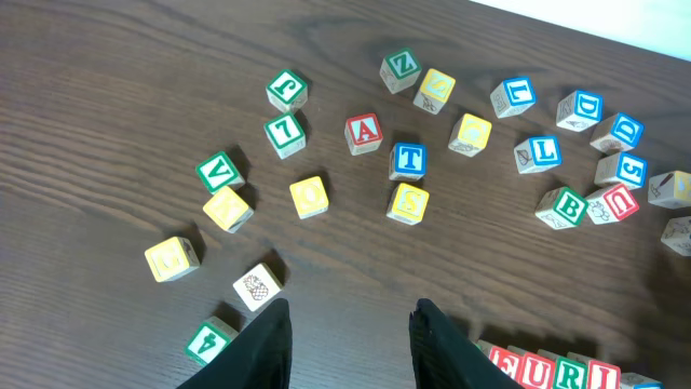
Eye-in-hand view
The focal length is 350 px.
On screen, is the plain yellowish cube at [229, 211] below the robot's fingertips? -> no
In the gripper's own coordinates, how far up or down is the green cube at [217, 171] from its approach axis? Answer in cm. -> 5.0 centimetres down
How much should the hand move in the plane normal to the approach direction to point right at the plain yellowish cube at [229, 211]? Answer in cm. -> 10.6 centimetres to the left; 7.9 centimetres down
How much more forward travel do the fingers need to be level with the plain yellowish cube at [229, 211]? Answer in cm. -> roughly 20.5 centimetres
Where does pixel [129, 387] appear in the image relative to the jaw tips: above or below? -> below
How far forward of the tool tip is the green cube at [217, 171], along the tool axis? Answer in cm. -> roughly 22.6 centimetres
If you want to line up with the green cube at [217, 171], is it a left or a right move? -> left
